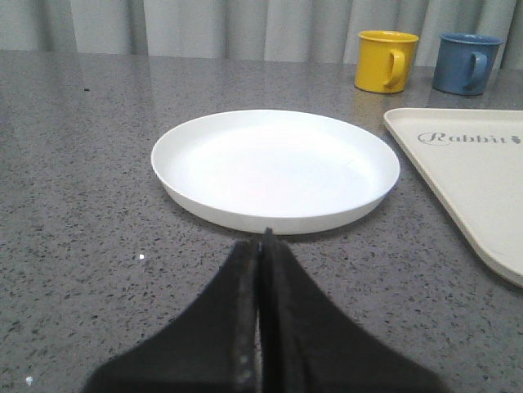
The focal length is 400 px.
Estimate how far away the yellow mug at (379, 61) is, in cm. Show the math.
Actual size: about 6.5 cm
Opposite edges: (359, 59), (410, 64)
Apparent size = sqrt((410 - 359)^2 + (64 - 59)^2) = 51 px
Depth = focal length * actual size / apparent size = 400 * 6.5 / 51 = 51.0 cm
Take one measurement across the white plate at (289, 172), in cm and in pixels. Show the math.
Actual size: about 17.0 cm
Opposite edges: (152, 165), (397, 178)
Apparent size = sqrt((397 - 152)^2 + (178 - 165)^2) = 245 px
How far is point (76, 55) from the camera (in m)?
0.662
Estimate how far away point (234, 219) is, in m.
0.236
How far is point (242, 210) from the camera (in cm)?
26.7
